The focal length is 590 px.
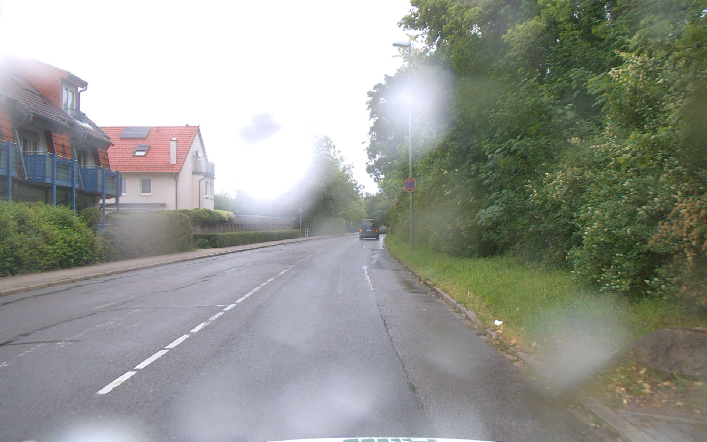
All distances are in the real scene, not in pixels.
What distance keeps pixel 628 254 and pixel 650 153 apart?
6.18ft

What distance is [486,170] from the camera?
17436 mm

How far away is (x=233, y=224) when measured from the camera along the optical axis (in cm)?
4321

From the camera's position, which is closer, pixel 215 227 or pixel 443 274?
pixel 443 274

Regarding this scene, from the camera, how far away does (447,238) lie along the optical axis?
19517mm

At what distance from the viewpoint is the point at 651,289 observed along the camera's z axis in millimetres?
8463

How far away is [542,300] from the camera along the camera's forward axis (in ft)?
29.0

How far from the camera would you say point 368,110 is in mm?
54286

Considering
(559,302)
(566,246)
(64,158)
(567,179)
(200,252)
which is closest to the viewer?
(559,302)

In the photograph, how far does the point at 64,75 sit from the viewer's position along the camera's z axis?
96.1ft

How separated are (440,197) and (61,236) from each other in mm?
13112

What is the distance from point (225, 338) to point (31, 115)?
2059 cm

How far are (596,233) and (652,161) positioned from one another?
1500mm

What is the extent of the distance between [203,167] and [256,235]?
1345cm

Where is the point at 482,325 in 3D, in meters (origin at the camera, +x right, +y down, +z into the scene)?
(1.79, 1.49, 8.59)

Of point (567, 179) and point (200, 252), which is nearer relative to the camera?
point (567, 179)

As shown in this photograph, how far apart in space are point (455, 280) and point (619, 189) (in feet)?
16.1

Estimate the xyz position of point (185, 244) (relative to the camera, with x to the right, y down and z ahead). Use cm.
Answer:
(-918, 133, 3143)

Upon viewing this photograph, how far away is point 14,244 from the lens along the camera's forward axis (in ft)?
57.0

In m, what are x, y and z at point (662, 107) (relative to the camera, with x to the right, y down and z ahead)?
(4.81, -1.66, 9.45)

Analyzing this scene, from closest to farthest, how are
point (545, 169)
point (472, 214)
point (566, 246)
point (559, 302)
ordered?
point (559, 302)
point (566, 246)
point (545, 169)
point (472, 214)

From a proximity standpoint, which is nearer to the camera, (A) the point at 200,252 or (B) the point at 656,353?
(B) the point at 656,353

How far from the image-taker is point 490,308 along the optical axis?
958 centimetres
